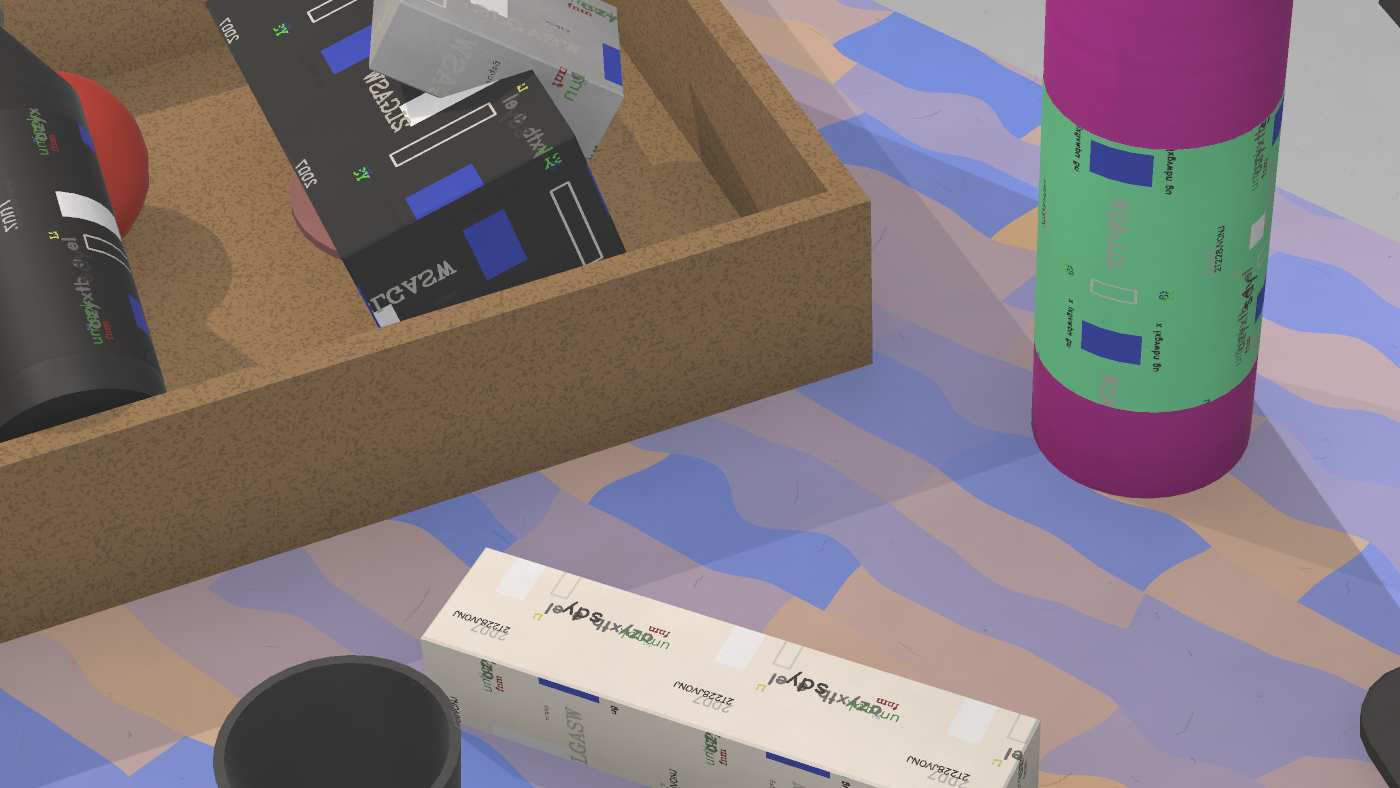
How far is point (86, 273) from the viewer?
3.382 ft

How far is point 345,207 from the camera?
1.089 meters

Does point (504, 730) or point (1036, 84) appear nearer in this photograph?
point (504, 730)

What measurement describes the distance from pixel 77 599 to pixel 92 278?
0.351 feet

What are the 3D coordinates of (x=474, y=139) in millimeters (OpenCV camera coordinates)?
(-79, -89, 1093)

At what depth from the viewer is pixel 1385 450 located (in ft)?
3.526

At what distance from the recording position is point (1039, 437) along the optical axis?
1080 mm

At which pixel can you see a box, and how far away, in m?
(506,48), 1.104 m

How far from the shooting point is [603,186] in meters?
1.197

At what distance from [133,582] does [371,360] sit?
0.112 meters

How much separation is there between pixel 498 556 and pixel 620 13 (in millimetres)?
322

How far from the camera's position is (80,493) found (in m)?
1.011

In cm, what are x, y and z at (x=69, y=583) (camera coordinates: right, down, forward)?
(-20.8, 6.3, 103.3)

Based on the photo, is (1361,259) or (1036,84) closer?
(1361,259)

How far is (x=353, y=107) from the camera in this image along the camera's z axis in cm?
112.4

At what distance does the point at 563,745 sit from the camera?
0.983 m

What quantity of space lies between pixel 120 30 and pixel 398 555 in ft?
1.011
